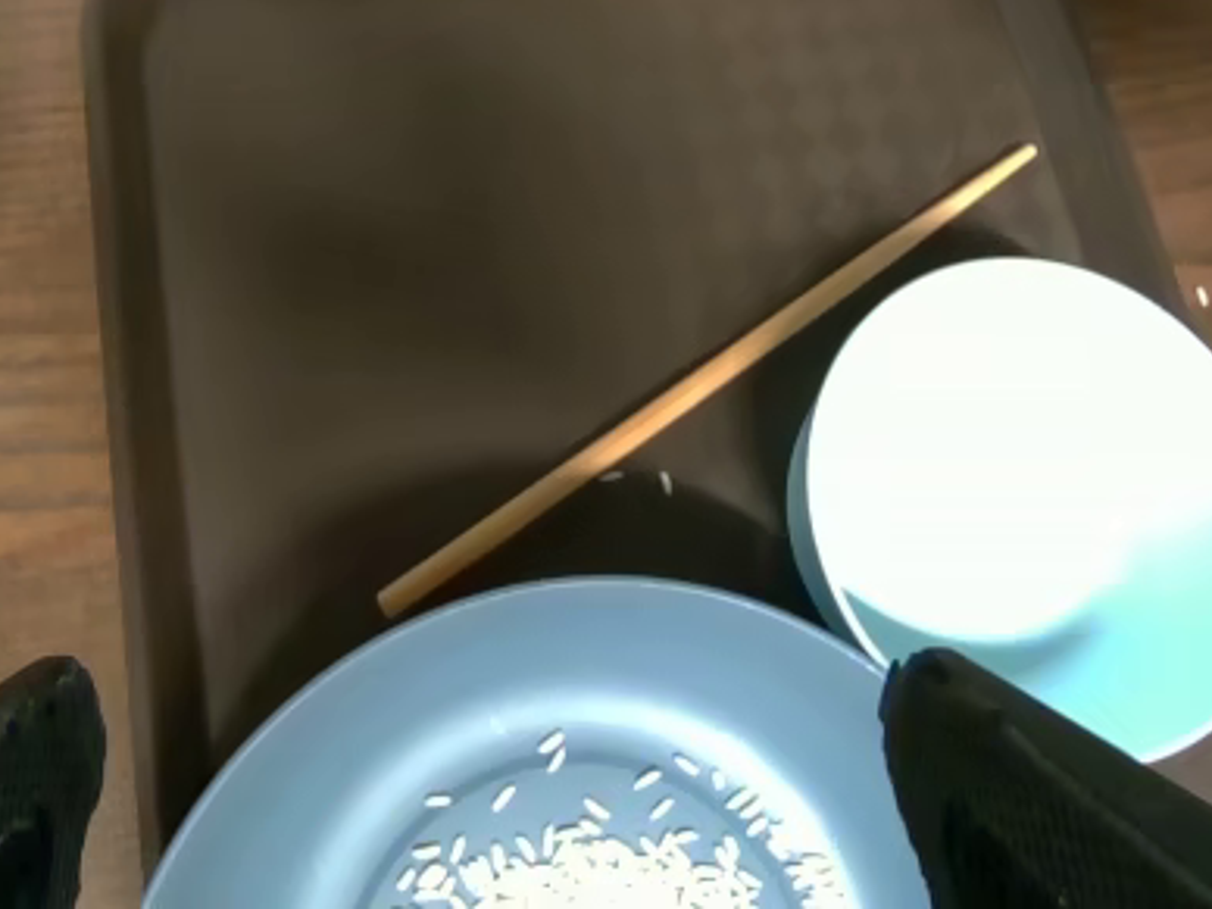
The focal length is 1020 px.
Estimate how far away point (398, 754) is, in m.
0.240
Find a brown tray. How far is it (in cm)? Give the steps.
Position in the image: (473, 179)
Opposite edges: (110, 402), (1075, 40)
Apparent size = sqrt((1075 - 110)^2 + (402 - 40)^2) = 1031 px
True size: about 32.1 cm
Distance from the camera = focal length * true size / apparent size = 1020 * 32.1 / 1031 = 31.8 cm
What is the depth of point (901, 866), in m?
0.238
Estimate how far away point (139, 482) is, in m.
0.265
